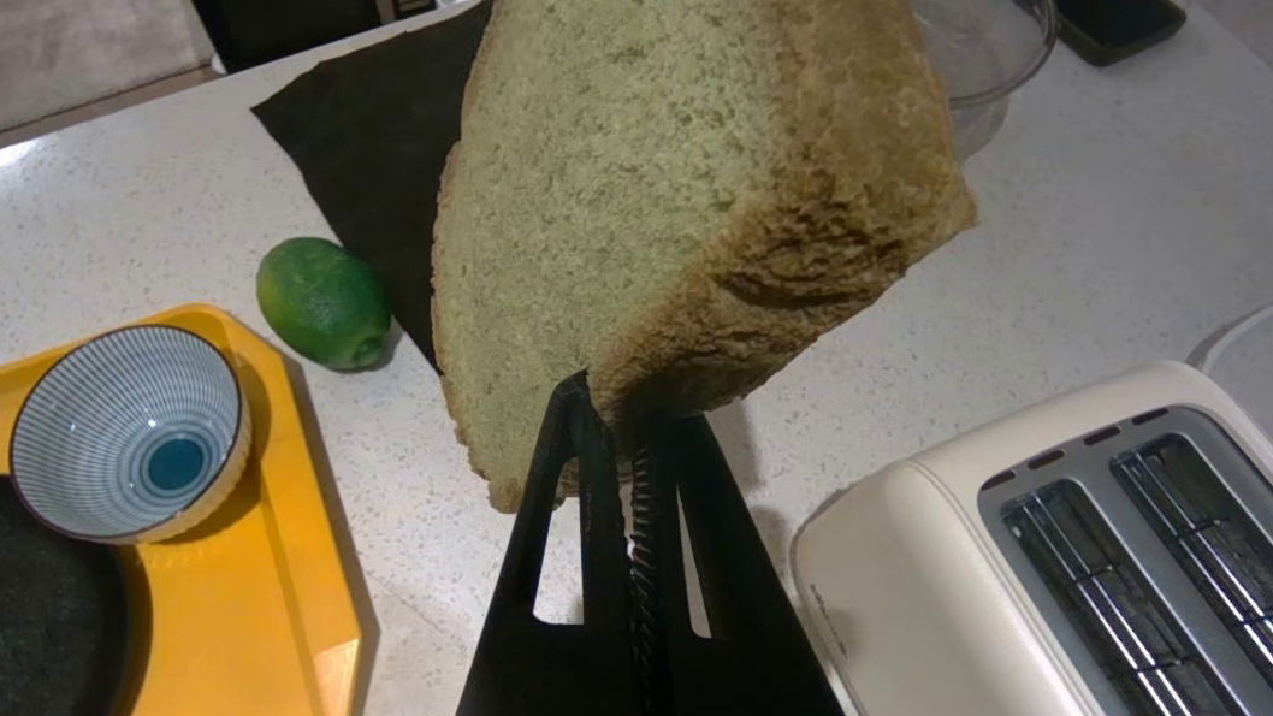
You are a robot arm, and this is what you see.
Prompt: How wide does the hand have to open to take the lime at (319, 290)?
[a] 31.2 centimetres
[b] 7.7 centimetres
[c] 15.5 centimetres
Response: b

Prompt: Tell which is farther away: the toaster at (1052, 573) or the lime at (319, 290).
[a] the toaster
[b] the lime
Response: b

